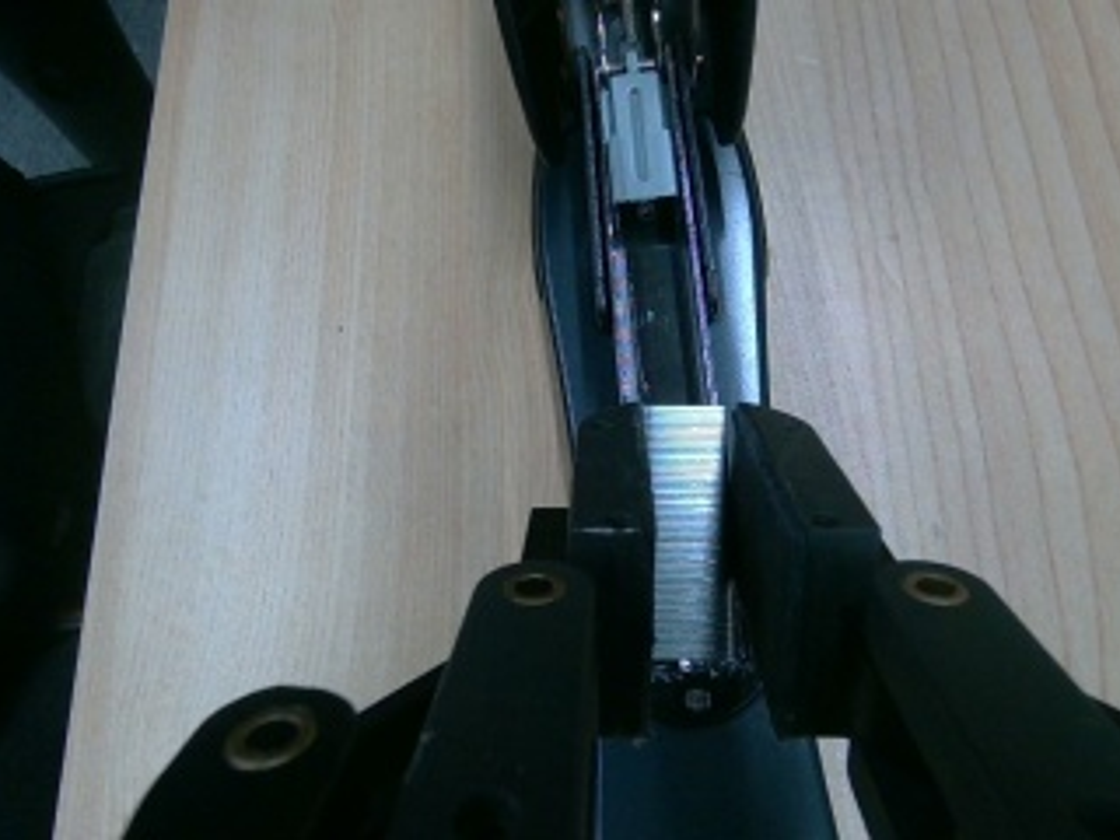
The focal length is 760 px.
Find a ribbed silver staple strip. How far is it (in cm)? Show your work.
Pixel: (680, 428)
Edges: (683, 407), (688, 659)
Apparent size = sqrt((688 - 683)**2 + (659 - 407)**2) = 252 px
Actual size ~ 3.3 cm
Depth = focal length * actual size / apparent size = 760 * 3.3 / 252 = 10.0 cm
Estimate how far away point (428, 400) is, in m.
0.180
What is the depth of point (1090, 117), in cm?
18.7
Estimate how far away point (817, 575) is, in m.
0.074
